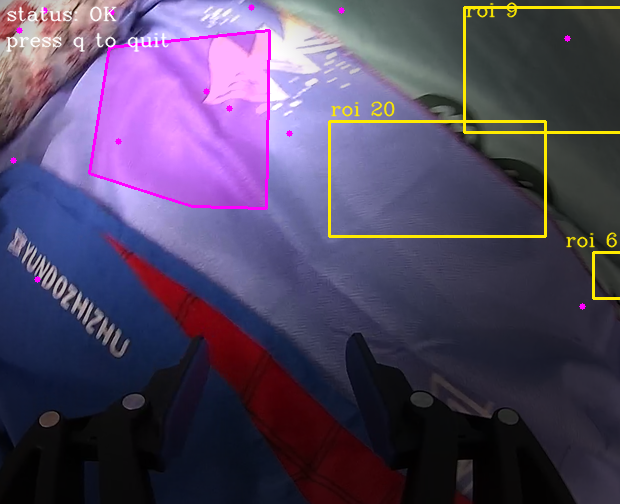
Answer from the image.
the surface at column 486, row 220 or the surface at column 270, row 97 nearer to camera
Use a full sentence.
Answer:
Of the surface at column 486, row 220 and the surface at column 270, row 97, the shallower in depth is the surface at column 486, row 220.
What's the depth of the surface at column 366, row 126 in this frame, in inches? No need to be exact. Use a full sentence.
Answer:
The estimated depth of the surface at column 366, row 126 from the camera is 8 in.
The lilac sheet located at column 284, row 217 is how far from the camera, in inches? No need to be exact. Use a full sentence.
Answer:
The camera sees the lilac sheet located at column 284, row 217 at a depth of 7 in.
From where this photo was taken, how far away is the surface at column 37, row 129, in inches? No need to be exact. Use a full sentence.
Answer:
The surface at column 37, row 129 sits 8 in from the camera.
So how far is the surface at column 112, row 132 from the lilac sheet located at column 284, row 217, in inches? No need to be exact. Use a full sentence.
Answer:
Taking depth into account, the surface at column 112, row 132 and the lilac sheet located at column 284, row 217 are 6 in apart.
